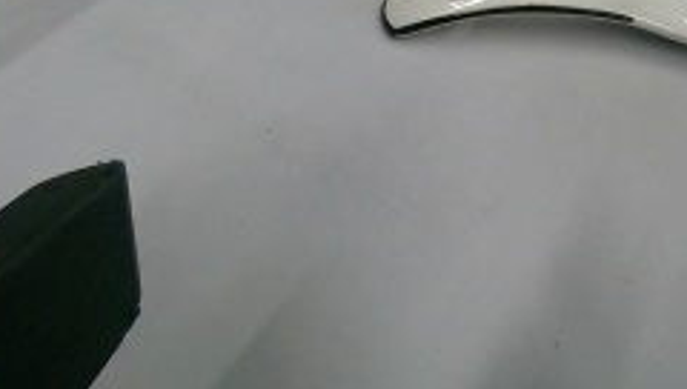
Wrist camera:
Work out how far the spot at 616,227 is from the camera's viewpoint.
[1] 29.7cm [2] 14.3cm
2
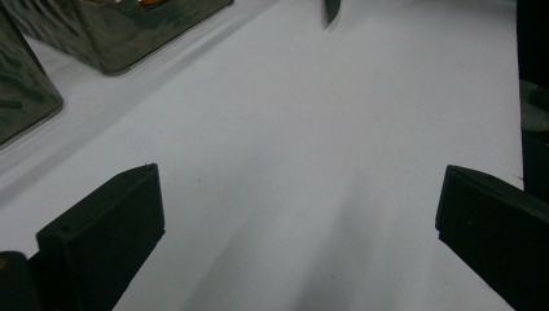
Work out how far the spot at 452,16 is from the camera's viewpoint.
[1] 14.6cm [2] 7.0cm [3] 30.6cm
3
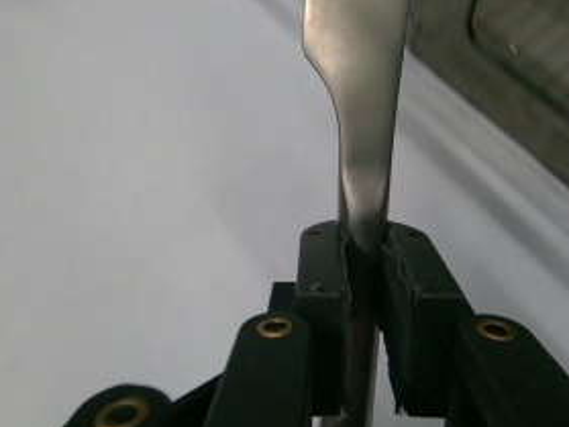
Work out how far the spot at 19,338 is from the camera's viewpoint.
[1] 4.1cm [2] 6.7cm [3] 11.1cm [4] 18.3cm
4
